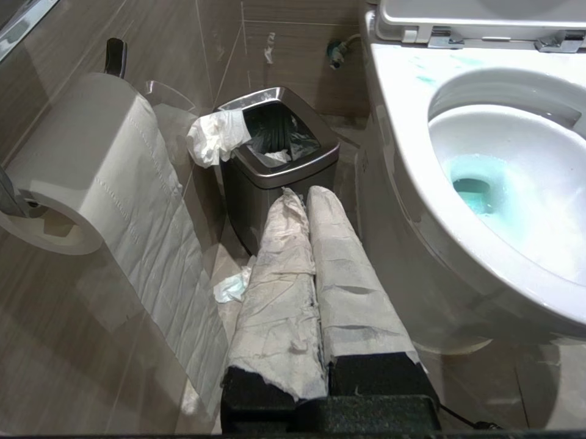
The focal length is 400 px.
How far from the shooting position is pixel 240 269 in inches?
34.70

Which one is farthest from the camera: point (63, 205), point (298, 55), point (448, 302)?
point (298, 55)

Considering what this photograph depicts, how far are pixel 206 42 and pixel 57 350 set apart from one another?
0.58m

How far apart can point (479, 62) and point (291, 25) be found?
0.54 metres

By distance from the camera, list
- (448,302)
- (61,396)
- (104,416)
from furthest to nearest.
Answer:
(448,302) > (104,416) > (61,396)

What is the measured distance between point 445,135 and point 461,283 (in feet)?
1.04

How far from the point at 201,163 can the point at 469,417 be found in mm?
642

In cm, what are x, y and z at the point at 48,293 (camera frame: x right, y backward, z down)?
(-20.2, -31.2, 6.1)

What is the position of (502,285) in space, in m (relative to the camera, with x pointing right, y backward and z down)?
(0.205, -0.406, 0.065)

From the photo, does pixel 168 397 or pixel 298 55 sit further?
pixel 298 55

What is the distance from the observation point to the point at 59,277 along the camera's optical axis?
325 mm

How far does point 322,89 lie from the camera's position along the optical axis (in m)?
1.15

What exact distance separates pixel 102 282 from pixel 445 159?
1.872 ft

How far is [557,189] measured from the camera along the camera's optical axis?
2.121ft

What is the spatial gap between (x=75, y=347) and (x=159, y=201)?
0.19 metres

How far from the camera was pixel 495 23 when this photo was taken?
63.1cm

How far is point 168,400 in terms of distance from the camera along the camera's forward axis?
0.64 m

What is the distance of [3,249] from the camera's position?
26.2 cm

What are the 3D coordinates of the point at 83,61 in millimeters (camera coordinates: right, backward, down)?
(-180, -328, -135)

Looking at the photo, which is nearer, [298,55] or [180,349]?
[180,349]

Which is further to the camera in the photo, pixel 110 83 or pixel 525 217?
pixel 525 217

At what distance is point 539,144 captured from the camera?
67.5 cm

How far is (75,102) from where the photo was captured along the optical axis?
0.23m
